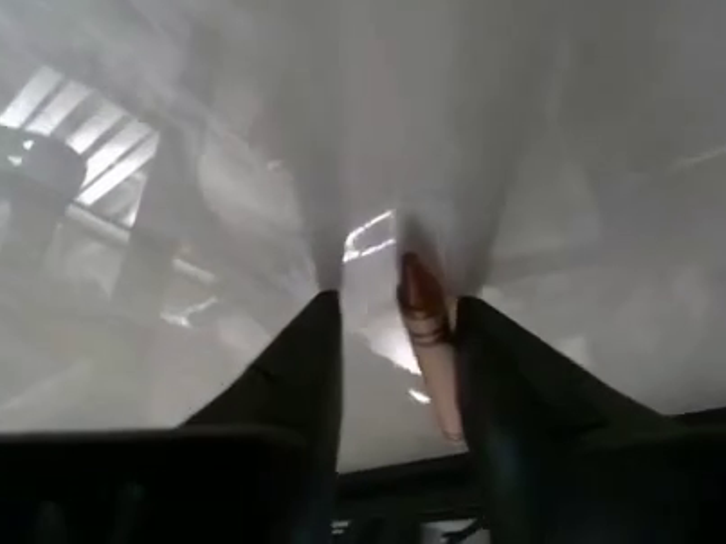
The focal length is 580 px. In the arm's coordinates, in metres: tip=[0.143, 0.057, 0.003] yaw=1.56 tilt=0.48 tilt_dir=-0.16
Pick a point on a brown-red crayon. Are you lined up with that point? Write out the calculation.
Brown-red crayon: pixel (424, 328)
Spot straight below the gripper: (401, 301)
Offset right in the image ~ 0.005 m
Offset up in the image ~ -0.001 m
Image right, in the arm's axes = (cos(yaw), sin(yaw)) = (cos(1.56), sin(1.56)) = (0.011, 1.000)
Image up, in the arm's axes = (-sin(yaw), cos(yaw)) = (-1.000, 0.011)
Move = offset right * image right + offset up * image up = 0.005 * (0.011, 1.000) + (-0.001) * (-1.000, 0.011) = (0.001, 0.005) m
New position = tip + move = (0.143, 0.057) + (0.001, 0.005) = (0.144, 0.062) m
Distance to move = sqrt(0.001**2 + 0.005**2) = 0.005 m
Lined up (within 0.02 m)? 0.005 < 0.02, so yes
